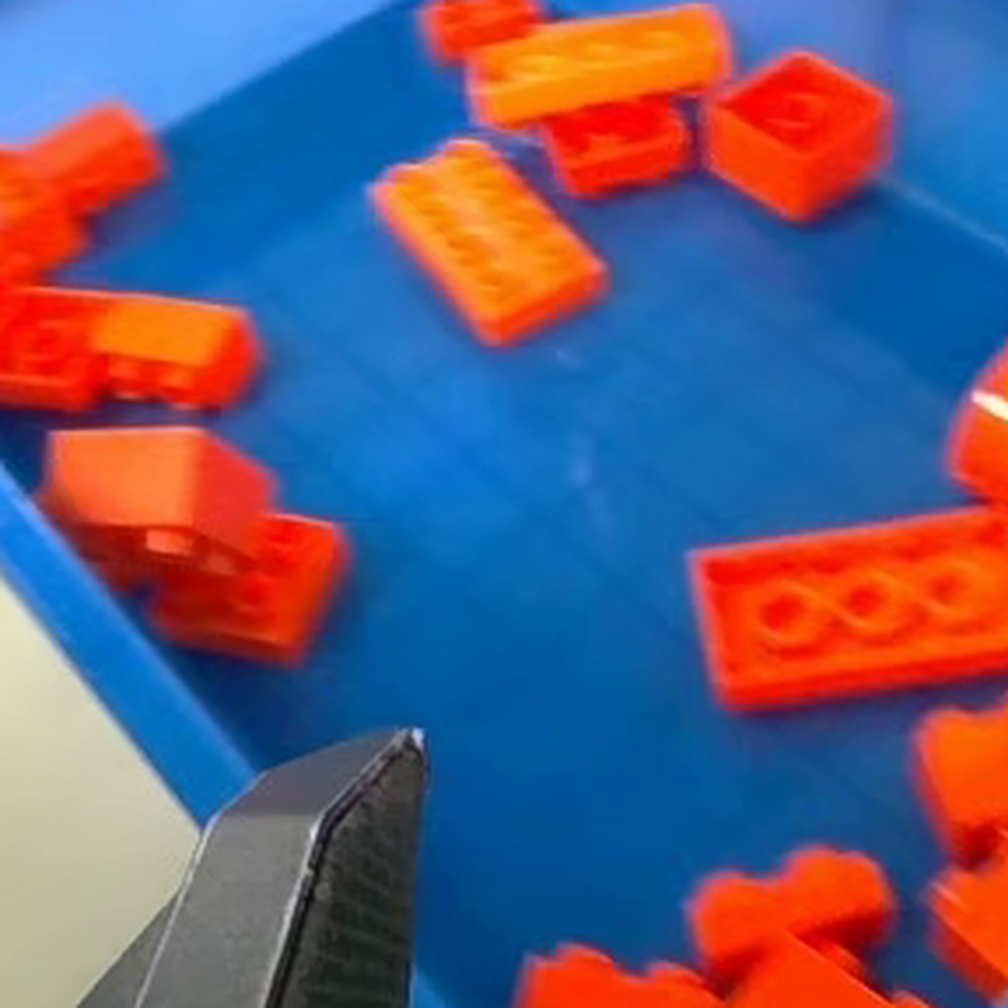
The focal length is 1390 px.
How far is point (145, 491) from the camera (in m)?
0.26
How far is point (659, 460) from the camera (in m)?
0.29
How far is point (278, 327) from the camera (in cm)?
32.3
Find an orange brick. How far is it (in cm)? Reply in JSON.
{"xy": [593, 61], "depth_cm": 33.2}
